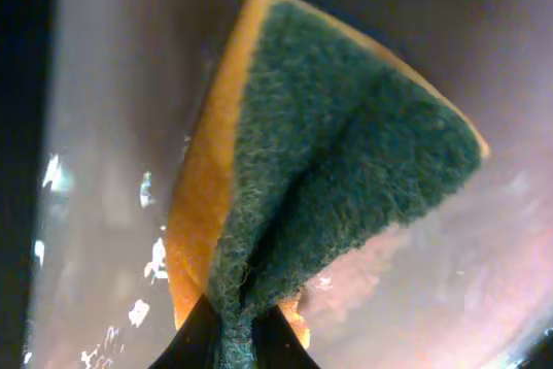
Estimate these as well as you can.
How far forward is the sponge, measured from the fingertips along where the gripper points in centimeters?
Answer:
0.8 cm.
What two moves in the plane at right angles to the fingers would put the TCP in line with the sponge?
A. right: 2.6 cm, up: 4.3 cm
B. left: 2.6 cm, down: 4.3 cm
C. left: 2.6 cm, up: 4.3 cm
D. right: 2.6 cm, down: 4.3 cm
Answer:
A. right: 2.6 cm, up: 4.3 cm
